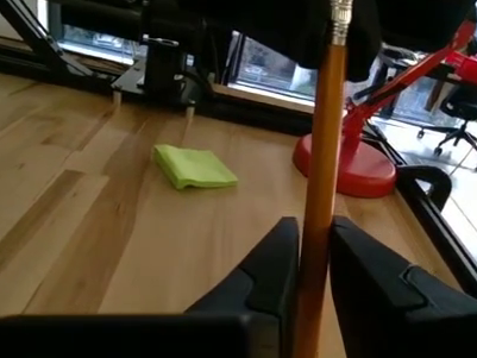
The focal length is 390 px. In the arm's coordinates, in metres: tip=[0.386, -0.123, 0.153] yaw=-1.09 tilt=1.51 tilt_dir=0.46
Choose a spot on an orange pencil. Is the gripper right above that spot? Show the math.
Orange pencil: pixel (327, 113)
Spot straight below the gripper: (319, 233)
Error right in the picture ~ -0.008 m (measured parallel to the ground, though from here the point appears right of the landing spot)
Error up in the picture ~ 0.006 m
Picture right, in the arm's axes = (cos(yaw), sin(yaw)) = (cos(-1.09), sin(-1.09)) = (0.462, -0.887)
Picture up, in the arm's axes = (-sin(yaw), cos(yaw)) = (0.887, 0.462)
Move = error right * picture right + error up * picture up = -0.008 * (0.462, -0.887) + 0.006 * (0.887, 0.462) = (0.002, 0.010) m
Target = tip + move = (0.386, -0.123) + (0.002, 0.010) = (0.388, -0.113) m
Distance to move = sqrt(0.002**2 + 0.010**2) = 0.010 m
Lined up (within 0.02 m)? 0.010 < 0.02, so yes
